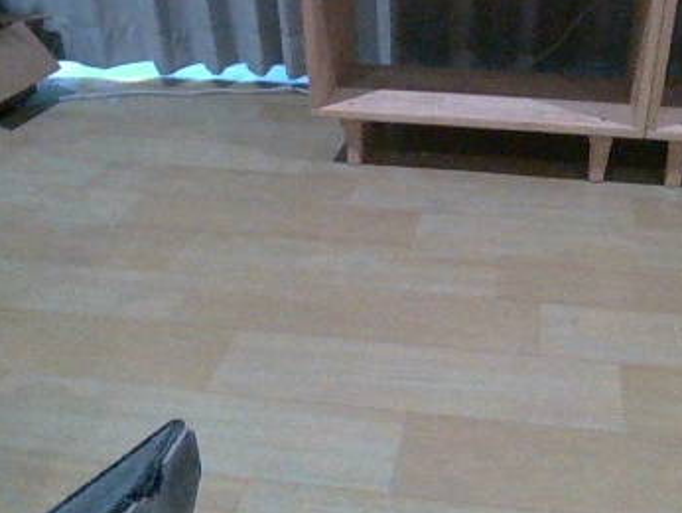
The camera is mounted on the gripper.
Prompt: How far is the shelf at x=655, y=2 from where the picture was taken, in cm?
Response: That's 127.9cm.

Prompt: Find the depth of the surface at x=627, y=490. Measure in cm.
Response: Estimated at 75.4cm.

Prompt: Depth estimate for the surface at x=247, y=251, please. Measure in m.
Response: Its depth is about 1.219m.

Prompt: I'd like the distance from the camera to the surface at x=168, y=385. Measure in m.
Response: I'd estimate 0.946m.

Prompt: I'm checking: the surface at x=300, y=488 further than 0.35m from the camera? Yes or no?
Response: yes

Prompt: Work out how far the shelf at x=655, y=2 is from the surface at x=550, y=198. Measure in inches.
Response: It's about 14.5in.

